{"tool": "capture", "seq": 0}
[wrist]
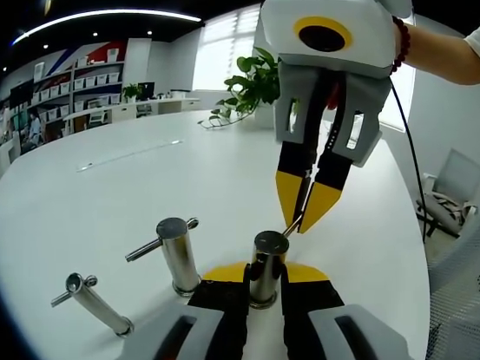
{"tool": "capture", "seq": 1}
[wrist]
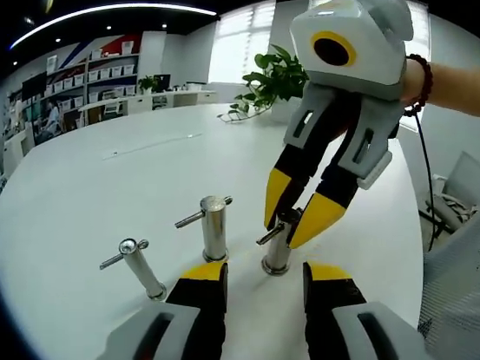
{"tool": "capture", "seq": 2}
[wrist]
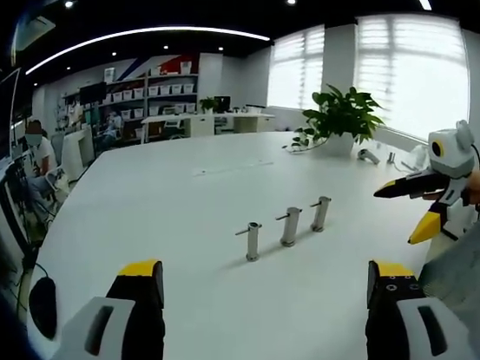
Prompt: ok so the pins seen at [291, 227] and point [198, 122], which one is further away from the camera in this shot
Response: point [198, 122]

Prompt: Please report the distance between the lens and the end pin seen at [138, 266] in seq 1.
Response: around 9.7 centimeters

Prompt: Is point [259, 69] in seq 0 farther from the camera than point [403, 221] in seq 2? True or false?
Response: true

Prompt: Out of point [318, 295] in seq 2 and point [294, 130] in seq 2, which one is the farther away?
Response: point [294, 130] in seq 2

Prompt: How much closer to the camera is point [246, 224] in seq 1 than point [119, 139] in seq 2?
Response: 358.6 centimeters

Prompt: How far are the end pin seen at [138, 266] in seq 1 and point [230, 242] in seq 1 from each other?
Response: around 10.4 centimeters

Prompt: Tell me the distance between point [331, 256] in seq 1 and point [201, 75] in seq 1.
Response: around 472.7 centimeters

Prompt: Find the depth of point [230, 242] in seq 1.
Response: around 18.3 centimeters

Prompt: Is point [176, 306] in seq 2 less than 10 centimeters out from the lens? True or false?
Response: false

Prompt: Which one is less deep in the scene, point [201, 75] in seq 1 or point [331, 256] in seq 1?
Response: point [331, 256] in seq 1

